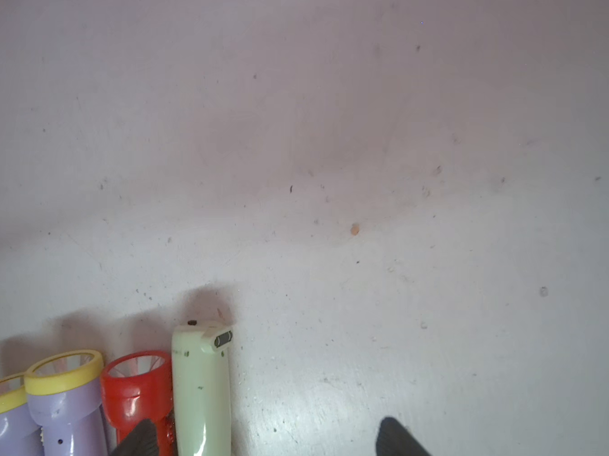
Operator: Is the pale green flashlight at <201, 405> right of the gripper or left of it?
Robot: Left
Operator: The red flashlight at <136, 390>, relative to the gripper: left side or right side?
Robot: Left
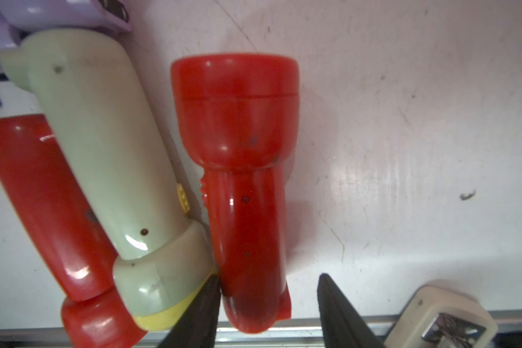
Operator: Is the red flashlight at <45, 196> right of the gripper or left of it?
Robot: Left
